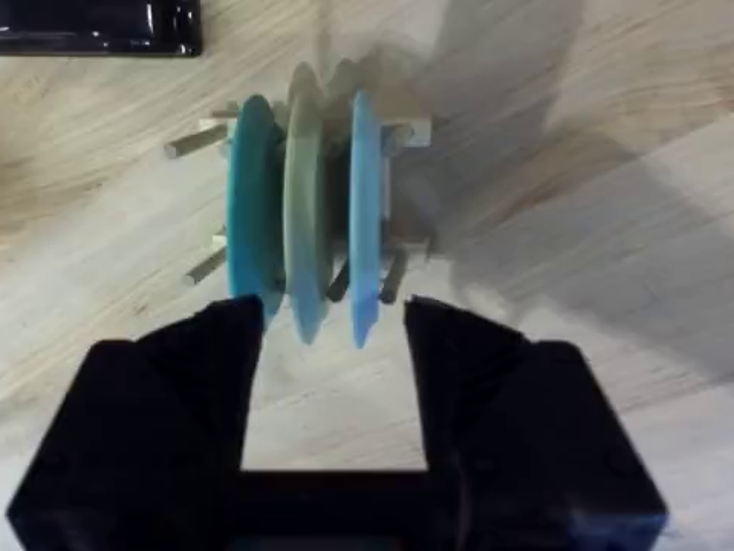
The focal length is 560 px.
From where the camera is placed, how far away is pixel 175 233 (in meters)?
0.34

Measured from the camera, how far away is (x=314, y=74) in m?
0.29

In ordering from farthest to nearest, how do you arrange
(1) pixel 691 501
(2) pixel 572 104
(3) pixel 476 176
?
(1) pixel 691 501, (3) pixel 476 176, (2) pixel 572 104

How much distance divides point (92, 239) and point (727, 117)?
1.189ft

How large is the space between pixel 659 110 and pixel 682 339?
12.3 cm

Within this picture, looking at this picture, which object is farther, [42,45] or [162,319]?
[162,319]

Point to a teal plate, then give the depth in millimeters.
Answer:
[250,207], 214 millimeters

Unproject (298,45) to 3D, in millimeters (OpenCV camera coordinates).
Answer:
(-36, -121, 290)

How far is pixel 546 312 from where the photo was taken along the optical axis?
32.1 cm

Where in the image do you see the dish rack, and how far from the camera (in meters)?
(402, 140), 0.278 meters

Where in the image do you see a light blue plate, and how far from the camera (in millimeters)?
(364, 207), 209 millimeters

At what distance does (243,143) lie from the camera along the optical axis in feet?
0.71

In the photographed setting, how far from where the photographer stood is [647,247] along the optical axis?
29.8 centimetres

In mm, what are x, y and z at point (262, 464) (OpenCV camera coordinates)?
(-76, 137, 402)

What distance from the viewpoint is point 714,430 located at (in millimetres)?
329

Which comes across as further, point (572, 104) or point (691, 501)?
point (691, 501)

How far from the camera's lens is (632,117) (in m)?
0.28

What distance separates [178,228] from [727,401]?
33.1cm

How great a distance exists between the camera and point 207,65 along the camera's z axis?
0.992ft

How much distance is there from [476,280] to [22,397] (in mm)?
360

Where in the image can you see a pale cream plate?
[305, 190]
